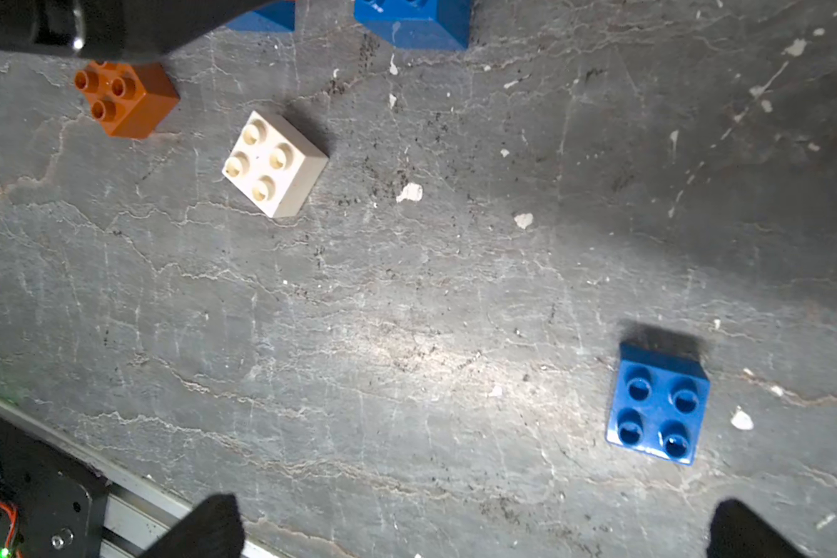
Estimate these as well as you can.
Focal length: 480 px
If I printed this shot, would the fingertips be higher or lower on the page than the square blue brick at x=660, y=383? The fingertips are lower in the shot.
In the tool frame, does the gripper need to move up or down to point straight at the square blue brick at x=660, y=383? In the gripper's own frame, pointing straight at the square blue brick at x=660, y=383 requires the gripper to move down.
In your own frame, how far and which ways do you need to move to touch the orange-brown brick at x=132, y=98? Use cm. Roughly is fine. Approximately 16cm to the left, 5cm up and 16cm forward.
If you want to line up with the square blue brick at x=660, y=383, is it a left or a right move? I'd say right.
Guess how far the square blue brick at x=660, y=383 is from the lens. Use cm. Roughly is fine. About 17cm from the camera.
